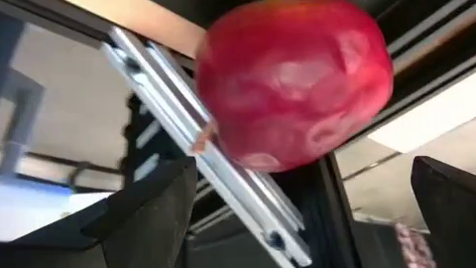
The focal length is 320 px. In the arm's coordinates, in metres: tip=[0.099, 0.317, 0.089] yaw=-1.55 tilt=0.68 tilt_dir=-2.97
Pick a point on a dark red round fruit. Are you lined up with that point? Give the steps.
Dark red round fruit: at (296, 79)
Going straight down, the gripper lands at: (303, 111)
Gap right in the picture ≈ -0.002 m
Gap up in the picture ≈ 0.010 m
Picture right, in the arm's axes = (cos(yaw), sin(yaw)) = (cos(-1.55), sin(-1.55)) = (0.021, -1.000)
Picture up, in the arm's axes = (-sin(yaw), cos(yaw)) = (1.000, 0.021)
Move = gap right × picture right + gap up × picture up = -0.002 × (0.021, -1.000) + 0.010 × (1.000, 0.021) = (0.010, 0.002) m
Target = tip + move = (0.099, 0.317) + (0.010, 0.002) = (0.109, 0.319) m
Distance to move = √(0.010² + 0.002²) = 0.010 m
Lined up (within 0.02 m)? 0.010 < 0.02, so yes
